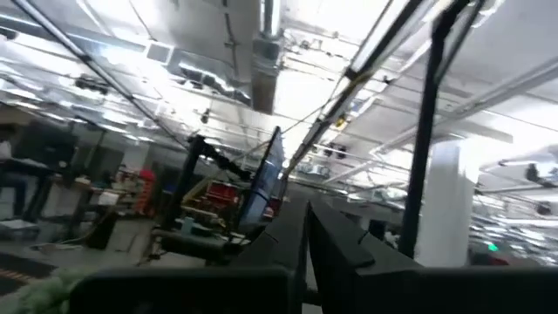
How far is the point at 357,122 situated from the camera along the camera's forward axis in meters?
3.691

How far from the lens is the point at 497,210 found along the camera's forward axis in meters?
4.238

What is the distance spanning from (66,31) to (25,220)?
7.207ft

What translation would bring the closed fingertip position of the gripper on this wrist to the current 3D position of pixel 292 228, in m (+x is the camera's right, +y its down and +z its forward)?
(-0.007, 0.000, -0.032)

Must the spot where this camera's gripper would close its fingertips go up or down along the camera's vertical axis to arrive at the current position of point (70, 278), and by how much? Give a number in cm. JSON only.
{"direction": "down", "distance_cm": 14.9}

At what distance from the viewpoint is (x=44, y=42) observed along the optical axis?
3613 mm

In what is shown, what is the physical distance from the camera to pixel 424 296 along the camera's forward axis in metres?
0.036

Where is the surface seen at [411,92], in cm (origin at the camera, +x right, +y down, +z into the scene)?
(134.7, -68.9, 290.4)

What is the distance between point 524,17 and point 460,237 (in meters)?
2.098

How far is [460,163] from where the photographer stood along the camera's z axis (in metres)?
3.077

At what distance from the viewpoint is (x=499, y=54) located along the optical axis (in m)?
2.211

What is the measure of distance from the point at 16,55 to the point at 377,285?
5.484 metres

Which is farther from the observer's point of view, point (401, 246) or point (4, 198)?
point (4, 198)

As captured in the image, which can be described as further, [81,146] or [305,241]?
[81,146]

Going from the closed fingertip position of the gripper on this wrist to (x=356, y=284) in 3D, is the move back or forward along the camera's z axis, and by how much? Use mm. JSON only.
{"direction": "back", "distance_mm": 52}

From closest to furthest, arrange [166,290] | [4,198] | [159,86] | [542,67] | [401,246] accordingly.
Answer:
[166,290]
[401,246]
[542,67]
[4,198]
[159,86]

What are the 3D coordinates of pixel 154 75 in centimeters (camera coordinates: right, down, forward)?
(-165.9, -110.0, 367.5)

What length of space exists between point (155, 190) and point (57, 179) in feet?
3.860

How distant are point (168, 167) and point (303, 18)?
10.216 feet

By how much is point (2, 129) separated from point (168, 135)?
6.323 ft

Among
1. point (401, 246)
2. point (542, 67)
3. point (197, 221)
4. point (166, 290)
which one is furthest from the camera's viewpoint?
point (542, 67)

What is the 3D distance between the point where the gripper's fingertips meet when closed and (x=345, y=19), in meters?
2.480

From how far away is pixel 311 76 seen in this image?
297.4 centimetres

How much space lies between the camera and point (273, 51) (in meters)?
2.648

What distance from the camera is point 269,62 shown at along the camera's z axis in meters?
2.806

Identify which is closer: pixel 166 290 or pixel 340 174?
pixel 166 290

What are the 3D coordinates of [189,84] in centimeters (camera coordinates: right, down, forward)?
(-119.8, -98.3, 367.2)
